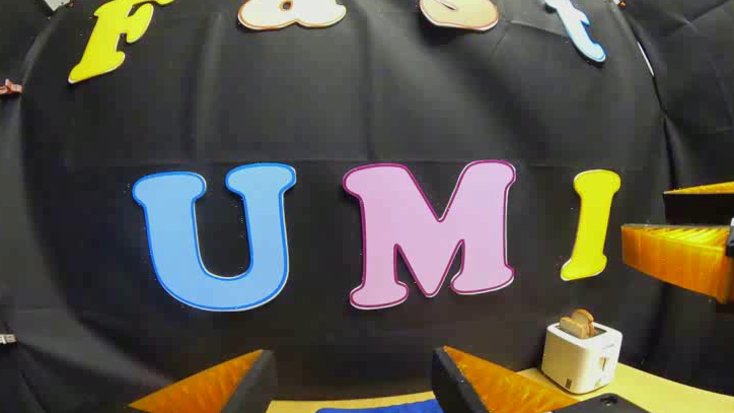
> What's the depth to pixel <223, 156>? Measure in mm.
Roughly 565 millimetres.
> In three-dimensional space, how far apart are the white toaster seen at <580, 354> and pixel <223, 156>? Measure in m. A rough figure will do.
Roughly 0.88 metres.
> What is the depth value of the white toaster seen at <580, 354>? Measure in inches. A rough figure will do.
Roughly 21 inches.
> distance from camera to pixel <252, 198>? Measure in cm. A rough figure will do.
Roughly 57 centimetres.
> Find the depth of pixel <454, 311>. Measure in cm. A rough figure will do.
Roughly 64 centimetres.
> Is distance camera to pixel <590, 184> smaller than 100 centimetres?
Yes.
